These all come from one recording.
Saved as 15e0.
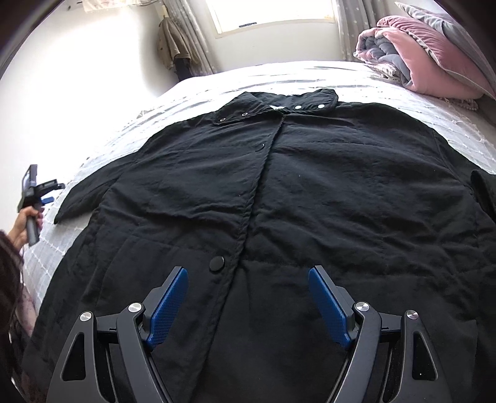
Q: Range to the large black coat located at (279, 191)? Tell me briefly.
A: It's 0.183 m away.
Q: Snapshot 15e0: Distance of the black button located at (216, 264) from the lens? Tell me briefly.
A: I'd estimate 0.151 m.
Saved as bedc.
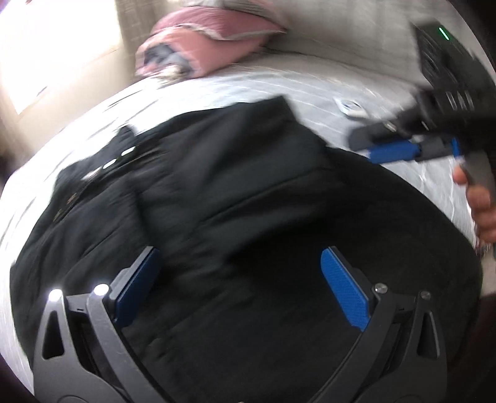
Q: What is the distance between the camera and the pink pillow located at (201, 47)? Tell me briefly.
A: Estimated at 0.579 m.
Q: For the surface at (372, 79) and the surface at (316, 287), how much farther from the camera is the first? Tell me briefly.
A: Estimated 0.365 m.
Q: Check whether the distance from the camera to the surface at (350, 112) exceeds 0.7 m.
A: No
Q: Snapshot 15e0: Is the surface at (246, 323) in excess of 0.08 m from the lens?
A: Yes
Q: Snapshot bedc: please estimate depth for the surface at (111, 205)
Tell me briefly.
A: The camera is 0.215 m from the surface at (111, 205).
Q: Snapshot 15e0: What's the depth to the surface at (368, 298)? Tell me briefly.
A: Maybe 0.103 m.
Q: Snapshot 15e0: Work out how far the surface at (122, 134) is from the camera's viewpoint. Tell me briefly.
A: 0.672 m from the camera.
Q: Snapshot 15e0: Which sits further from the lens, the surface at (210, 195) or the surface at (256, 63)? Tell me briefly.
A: I think the surface at (256, 63).
